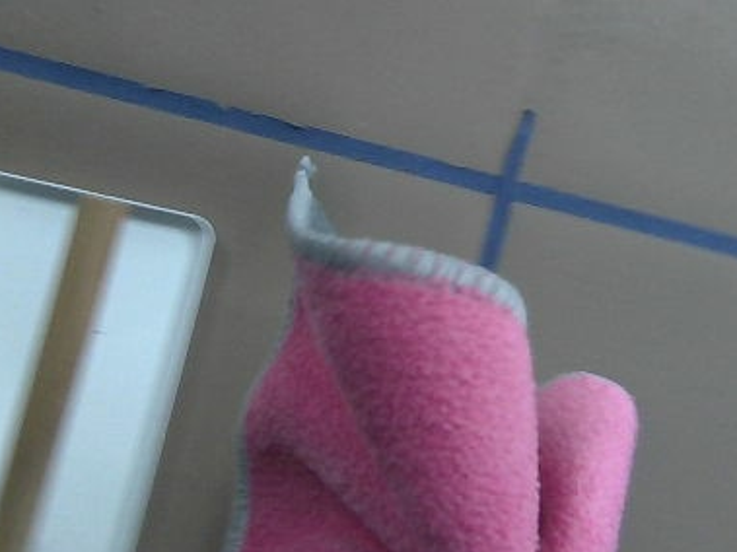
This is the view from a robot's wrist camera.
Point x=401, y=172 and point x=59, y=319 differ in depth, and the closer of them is point x=59, y=319.
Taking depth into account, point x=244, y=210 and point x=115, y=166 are 5.7 centimetres apart.
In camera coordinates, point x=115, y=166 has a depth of 39.9 centimetres.
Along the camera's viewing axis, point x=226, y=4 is 40.1 centimetres out.
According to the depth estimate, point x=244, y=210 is 40.5 centimetres from the camera.
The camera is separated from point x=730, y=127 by 43.0 centimetres.
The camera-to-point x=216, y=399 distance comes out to 40.7 centimetres.
